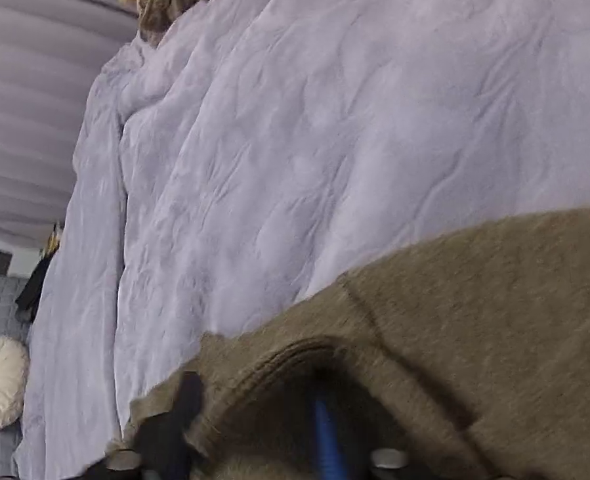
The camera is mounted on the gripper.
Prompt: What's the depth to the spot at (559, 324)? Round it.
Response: 3 in

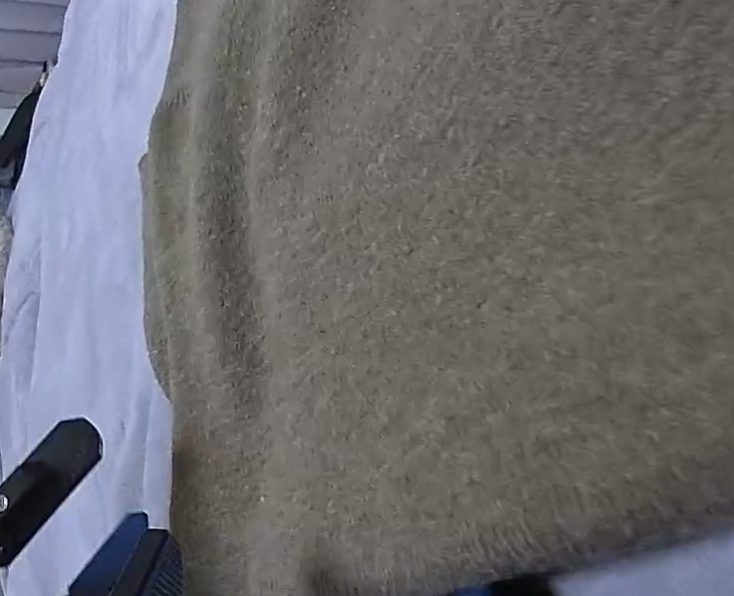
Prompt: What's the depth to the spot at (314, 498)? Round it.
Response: 5 in

